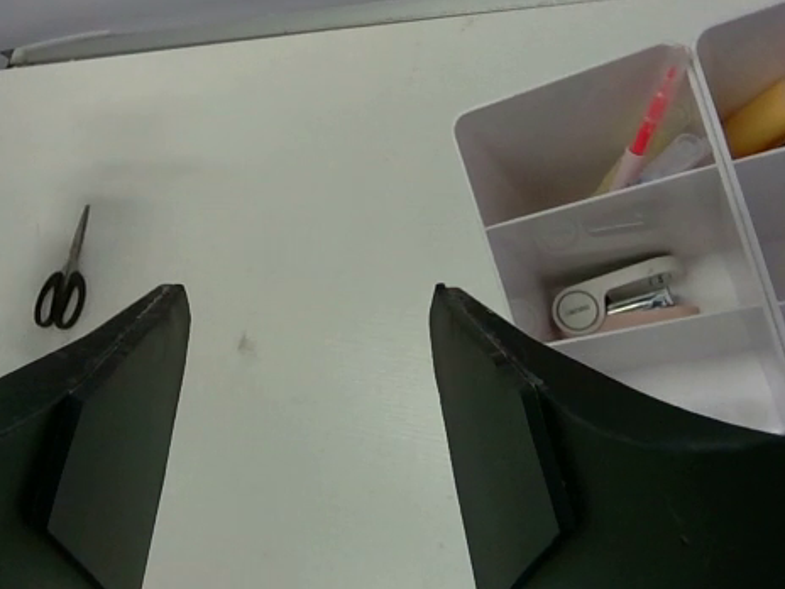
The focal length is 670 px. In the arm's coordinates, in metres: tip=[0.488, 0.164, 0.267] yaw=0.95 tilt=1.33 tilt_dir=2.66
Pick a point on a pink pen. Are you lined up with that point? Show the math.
Pink pen: at (633, 159)
Spot straight below the gripper: (558, 424)
Error right in the image: about 0.067 m
Error up in the image: about 0.097 m
Image right, in the arm's axes = (cos(yaw), sin(yaw)) = (cos(0.95), sin(0.95)) = (0.582, 0.813)
Image up, in the arm's axes = (-sin(yaw), cos(yaw)) = (-0.813, 0.582)
Move = error right * image right + error up * image up = 0.067 * (0.582, 0.813) + 0.097 * (-0.813, 0.582) = (-0.040, 0.111) m
Goal = tip + move = (0.488, 0.164) + (-0.040, 0.111) = (0.448, 0.275) m
Length of the move = sqrt((-0.040)^2 + 0.111^2) = 0.118 m
Lined up (within 0.02 m)? 0.118 >= 0.02, so no
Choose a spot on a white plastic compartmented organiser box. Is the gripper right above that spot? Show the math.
White plastic compartmented organiser box: at (735, 346)
Spot straight below the gripper: (558, 424)
Error right in the image: about 0.088 m
Error up in the image: about 0.025 m
Image right, in the arm's axes = (cos(yaw), sin(yaw)) = (cos(0.95), sin(0.95)) = (0.582, 0.813)
Image up, in the arm's axes = (-sin(yaw), cos(yaw)) = (-0.813, 0.582)
Move = error right * image right + error up * image up = 0.088 * (0.582, 0.813) + 0.025 * (-0.813, 0.582) = (0.031, 0.086) m
Goal = tip + move = (0.488, 0.164) + (0.031, 0.086) = (0.519, 0.250) m
Length of the move = sqrt(0.031^2 + 0.086^2) = 0.091 m
Lined up (within 0.02 m)? 0.091 >= 0.02, so no
